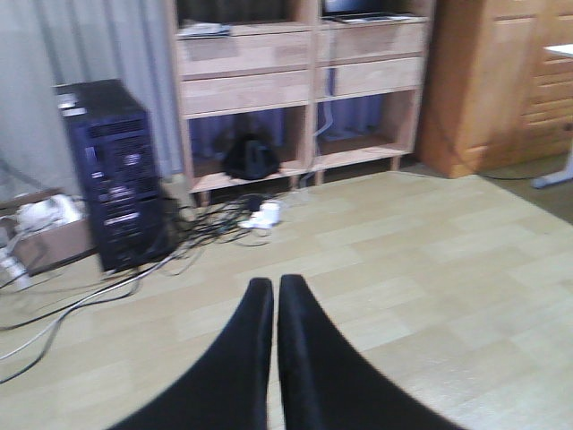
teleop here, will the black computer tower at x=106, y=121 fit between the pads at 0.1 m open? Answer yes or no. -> no
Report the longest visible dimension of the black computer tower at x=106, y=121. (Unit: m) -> The length of the black computer tower at x=106, y=121 is about 0.73 m.
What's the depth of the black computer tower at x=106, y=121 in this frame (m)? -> The camera sees the black computer tower at x=106, y=121 at a depth of 1.39 m.
